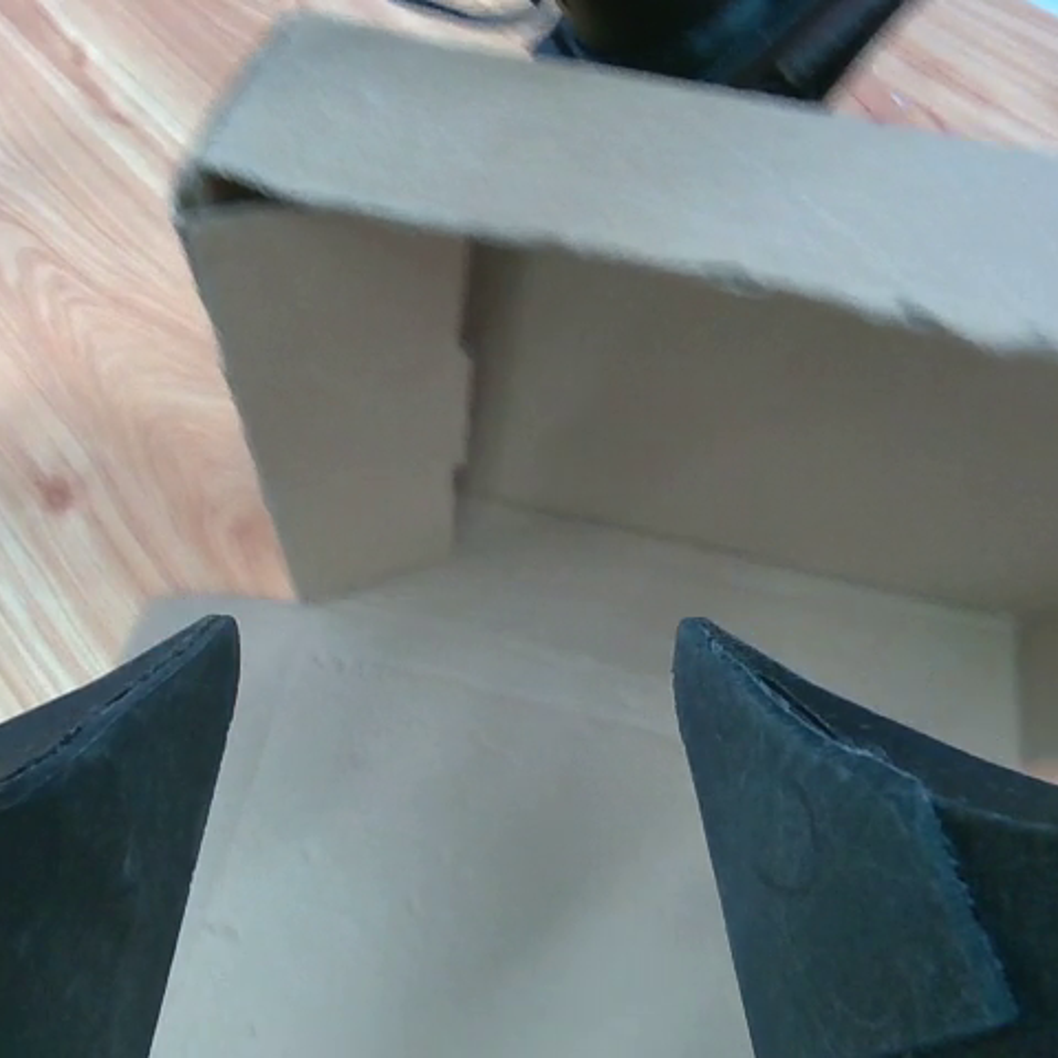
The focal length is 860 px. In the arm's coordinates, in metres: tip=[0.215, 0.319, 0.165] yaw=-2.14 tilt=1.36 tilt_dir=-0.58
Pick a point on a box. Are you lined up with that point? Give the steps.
Box: at (602, 353)
Spot straight below the gripper: (424, 803)
Gap right in the image ~ 0.047 m
Gap up in the image ~ 0.100 m
Image right, in the arm's axes = (cos(yaw), sin(yaw)) = (cos(-2.14), sin(-2.14)) = (-0.539, -0.842)
Image up, in the arm's axes = (-sin(yaw), cos(yaw)) = (0.842, -0.539)
Move = gap right * image right + gap up * image up = 0.047 * (-0.539, -0.842) + 0.100 * (0.842, -0.539) = (0.059, -0.093) m
New position = tip + move = (0.215, 0.319) + (0.059, -0.093) = (0.274, 0.226) m
Length of the move = sqrt(0.059**2 + (-0.093)**2) = 0.110 m
Lined up (within 0.02 m)? 0.110 >= 0.02, so no
